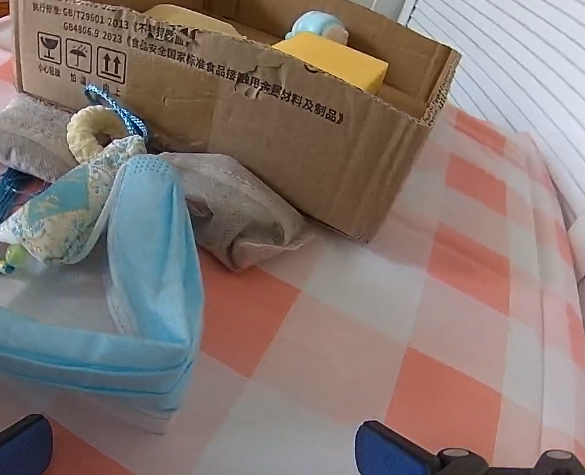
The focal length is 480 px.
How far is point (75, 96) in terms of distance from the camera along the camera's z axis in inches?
9.86

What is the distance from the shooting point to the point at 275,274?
0.706 feet

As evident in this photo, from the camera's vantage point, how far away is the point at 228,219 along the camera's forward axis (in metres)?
0.20

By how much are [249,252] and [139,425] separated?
0.09m

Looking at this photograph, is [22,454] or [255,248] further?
[255,248]

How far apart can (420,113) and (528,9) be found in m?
0.34

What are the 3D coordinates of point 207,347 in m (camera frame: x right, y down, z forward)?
(-0.032, 0.042, 0.176)

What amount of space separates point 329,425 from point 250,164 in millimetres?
131

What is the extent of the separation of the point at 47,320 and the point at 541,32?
62.0 centimetres

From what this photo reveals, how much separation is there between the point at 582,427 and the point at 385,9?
38.11 inches

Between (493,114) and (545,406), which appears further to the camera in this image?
(493,114)

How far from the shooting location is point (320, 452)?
0.16 meters

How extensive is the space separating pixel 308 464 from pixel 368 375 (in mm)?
51

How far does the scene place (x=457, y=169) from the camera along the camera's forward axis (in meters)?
0.35

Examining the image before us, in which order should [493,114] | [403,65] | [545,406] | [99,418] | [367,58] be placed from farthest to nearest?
[493,114] > [403,65] > [367,58] > [545,406] > [99,418]

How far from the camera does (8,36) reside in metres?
0.33

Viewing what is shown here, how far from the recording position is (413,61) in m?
0.40

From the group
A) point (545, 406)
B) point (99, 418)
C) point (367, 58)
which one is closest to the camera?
point (99, 418)

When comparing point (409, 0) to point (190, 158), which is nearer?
point (190, 158)

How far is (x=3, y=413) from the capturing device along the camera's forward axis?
128 millimetres

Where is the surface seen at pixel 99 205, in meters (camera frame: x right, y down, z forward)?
(-0.073, -0.014, 0.171)

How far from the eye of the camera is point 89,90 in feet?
0.78

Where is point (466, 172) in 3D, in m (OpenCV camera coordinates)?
(0.138, -0.055, 0.357)
